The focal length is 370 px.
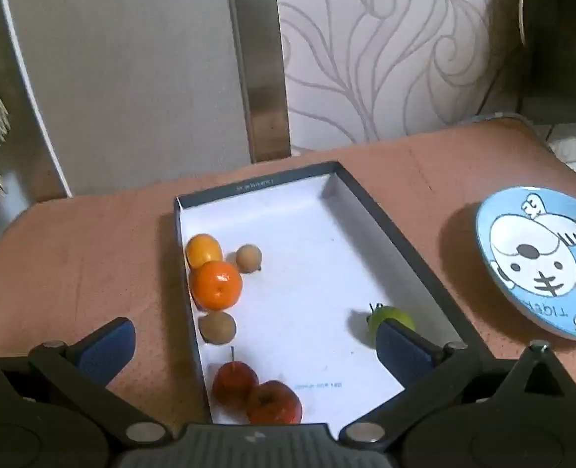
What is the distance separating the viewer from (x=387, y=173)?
437 mm

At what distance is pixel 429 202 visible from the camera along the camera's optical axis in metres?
0.390

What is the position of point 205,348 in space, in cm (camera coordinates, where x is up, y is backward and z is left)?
(-8.5, -26.1, 6.0)

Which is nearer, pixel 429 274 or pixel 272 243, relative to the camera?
pixel 429 274

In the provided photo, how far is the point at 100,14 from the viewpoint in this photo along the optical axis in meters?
0.349

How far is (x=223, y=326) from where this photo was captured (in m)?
0.260

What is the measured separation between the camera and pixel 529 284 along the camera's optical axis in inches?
11.13

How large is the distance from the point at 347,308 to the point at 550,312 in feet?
0.599

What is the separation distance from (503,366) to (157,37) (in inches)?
18.36

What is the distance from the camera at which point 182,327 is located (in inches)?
11.01

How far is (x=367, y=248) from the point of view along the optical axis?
334 mm

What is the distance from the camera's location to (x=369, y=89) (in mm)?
569

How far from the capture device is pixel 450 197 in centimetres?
39.6

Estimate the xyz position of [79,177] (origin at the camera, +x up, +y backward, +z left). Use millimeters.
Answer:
(82, -469, 297)

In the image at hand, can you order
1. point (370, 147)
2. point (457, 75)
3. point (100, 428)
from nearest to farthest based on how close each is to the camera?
point (100, 428), point (370, 147), point (457, 75)

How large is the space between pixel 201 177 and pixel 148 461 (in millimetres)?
435

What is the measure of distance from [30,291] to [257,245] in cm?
24.3

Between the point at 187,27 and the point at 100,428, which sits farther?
the point at 187,27

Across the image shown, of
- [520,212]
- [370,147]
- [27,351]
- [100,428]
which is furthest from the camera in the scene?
[370,147]

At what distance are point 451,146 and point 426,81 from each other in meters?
0.167

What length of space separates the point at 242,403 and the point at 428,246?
0.735 feet

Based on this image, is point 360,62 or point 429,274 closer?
point 429,274

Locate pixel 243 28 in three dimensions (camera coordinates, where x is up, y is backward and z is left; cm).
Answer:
(25.4, -40.7, 5.0)
